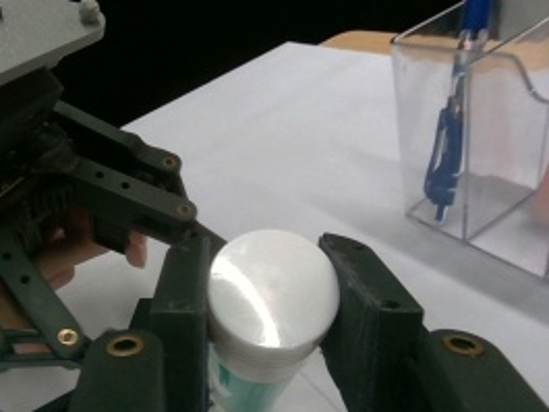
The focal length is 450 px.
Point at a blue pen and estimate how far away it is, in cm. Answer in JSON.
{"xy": [444, 170], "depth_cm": 21.7}
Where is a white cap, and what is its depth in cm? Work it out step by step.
Location: (272, 284)
Opposite edges: (268, 230), (279, 366)
Size in the image = √((279 - 268)² + (366 - 230)²) = 136 px
Real size ≈ 2.8 cm
Distance = focal length · real size / size in the image = 450 · 2.8 / 136 = 9.3 cm
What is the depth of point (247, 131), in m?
0.413
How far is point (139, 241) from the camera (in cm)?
19.9
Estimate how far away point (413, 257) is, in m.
0.237
